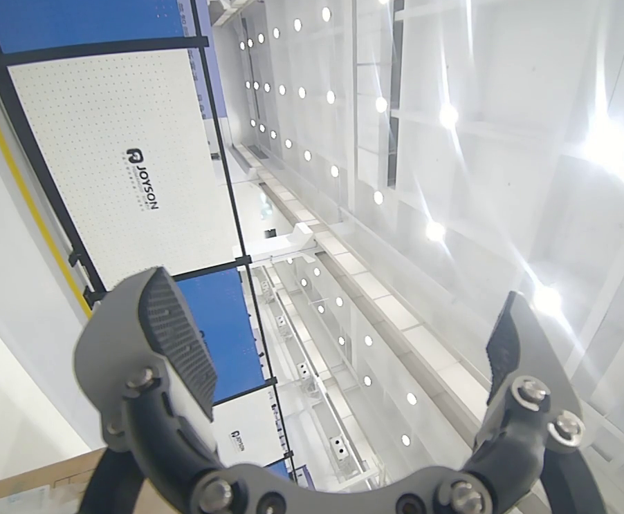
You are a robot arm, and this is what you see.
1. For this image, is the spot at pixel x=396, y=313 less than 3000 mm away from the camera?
no
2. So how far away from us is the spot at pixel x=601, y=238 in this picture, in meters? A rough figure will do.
approx. 3.23 m
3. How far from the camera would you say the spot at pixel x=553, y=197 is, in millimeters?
approx. 3590 mm
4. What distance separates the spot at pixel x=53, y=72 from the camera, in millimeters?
approx. 1868 mm
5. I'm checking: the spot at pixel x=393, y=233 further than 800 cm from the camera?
no
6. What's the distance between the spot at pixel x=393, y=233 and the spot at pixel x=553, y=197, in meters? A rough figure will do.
approx. 2.96 m
